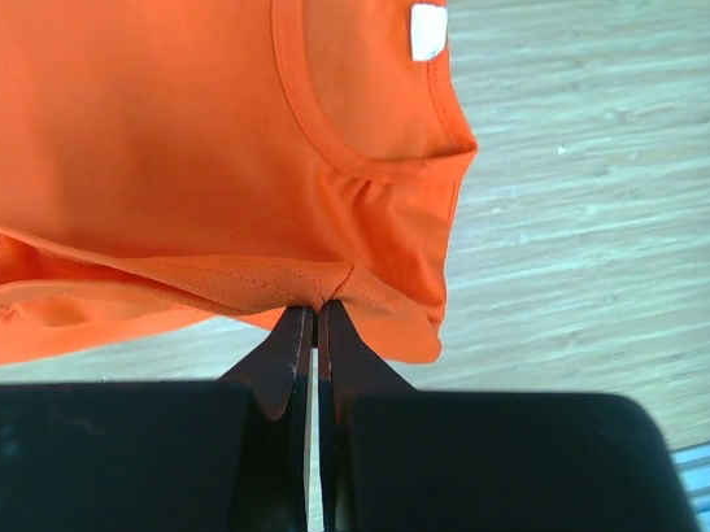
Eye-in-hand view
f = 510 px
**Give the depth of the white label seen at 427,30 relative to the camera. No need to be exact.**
The white label seen at 427,30 sits 10 in from the camera.

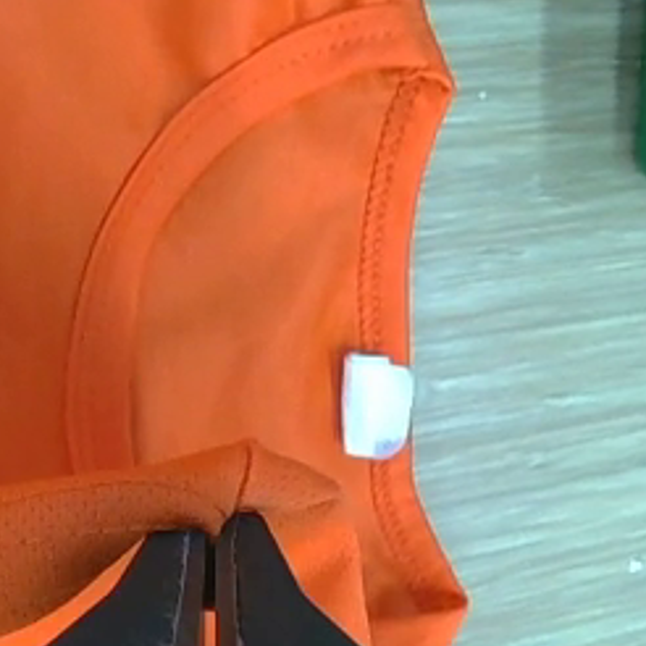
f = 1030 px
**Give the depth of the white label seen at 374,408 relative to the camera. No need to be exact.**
The white label seen at 374,408 sits 10 in from the camera.

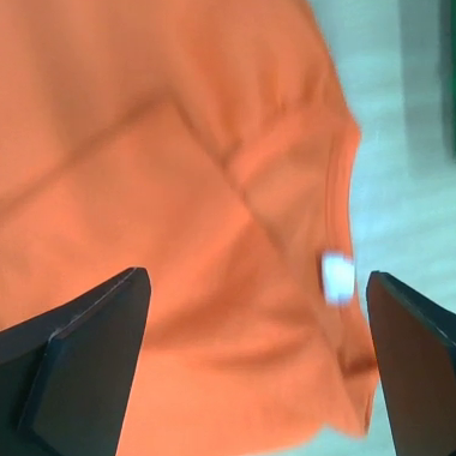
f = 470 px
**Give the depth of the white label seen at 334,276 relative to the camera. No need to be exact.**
The white label seen at 334,276 sits 10 in from the camera.

